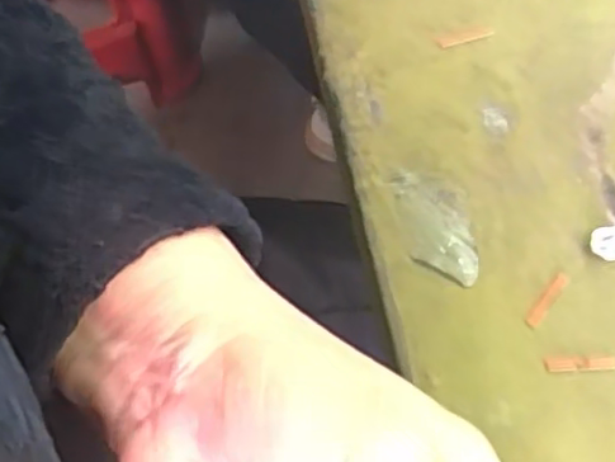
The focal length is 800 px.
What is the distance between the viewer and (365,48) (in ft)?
0.991

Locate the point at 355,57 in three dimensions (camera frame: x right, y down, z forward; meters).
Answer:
(0.018, -0.065, 0.300)

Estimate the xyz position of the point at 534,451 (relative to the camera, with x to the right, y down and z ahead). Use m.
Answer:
(0.070, 0.068, 0.246)

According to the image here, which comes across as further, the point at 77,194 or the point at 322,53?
the point at 322,53

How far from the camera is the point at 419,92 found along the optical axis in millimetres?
296

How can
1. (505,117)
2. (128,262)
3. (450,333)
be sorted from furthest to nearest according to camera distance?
(505,117) > (450,333) > (128,262)

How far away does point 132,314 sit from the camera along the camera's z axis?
203 mm

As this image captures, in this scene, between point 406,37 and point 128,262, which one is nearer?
point 128,262

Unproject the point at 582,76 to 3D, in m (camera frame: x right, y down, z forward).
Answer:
(0.103, -0.058, 0.299)

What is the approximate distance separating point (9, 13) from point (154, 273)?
0.339 feet

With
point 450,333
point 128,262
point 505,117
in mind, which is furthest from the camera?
point 505,117

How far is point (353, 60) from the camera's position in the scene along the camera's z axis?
0.985 ft

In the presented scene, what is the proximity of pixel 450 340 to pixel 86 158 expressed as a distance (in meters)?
0.128

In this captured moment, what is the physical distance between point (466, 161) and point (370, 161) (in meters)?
0.034

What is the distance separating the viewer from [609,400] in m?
0.252

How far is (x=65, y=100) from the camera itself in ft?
0.758

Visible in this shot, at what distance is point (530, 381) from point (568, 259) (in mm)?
45

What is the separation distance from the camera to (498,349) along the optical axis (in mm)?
260

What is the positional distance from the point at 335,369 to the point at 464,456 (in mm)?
38

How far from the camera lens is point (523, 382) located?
0.255m

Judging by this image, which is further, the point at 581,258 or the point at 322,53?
the point at 322,53

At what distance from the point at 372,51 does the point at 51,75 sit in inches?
4.74

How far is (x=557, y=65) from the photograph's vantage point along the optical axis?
0.989 ft
